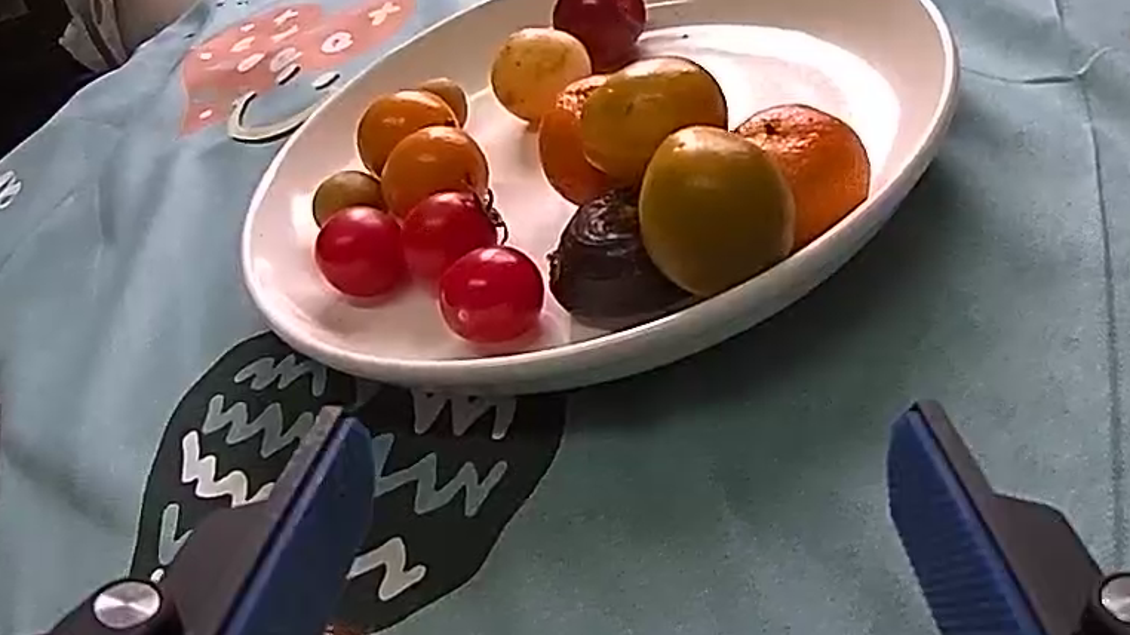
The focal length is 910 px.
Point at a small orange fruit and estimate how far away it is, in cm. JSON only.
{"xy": [825, 163], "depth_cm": 24.1}
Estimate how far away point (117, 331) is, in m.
0.322
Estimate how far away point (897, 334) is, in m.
0.229
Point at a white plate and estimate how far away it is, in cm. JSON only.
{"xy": [783, 22], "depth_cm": 36.1}
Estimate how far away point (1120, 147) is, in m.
0.254
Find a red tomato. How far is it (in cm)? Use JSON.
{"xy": [487, 291], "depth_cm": 25.0}
